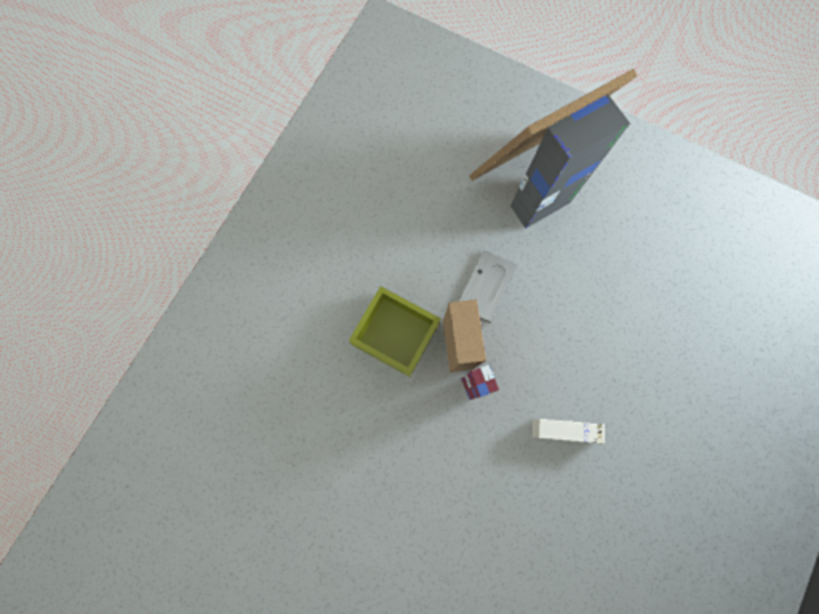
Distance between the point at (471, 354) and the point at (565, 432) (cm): 17.7
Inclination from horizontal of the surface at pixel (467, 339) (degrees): 0
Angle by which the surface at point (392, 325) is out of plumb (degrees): 90
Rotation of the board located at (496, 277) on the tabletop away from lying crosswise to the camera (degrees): 64
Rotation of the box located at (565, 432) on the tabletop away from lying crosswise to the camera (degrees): 5
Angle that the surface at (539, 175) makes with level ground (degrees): 90
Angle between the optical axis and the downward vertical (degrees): 12
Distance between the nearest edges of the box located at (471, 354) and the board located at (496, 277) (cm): 0.7
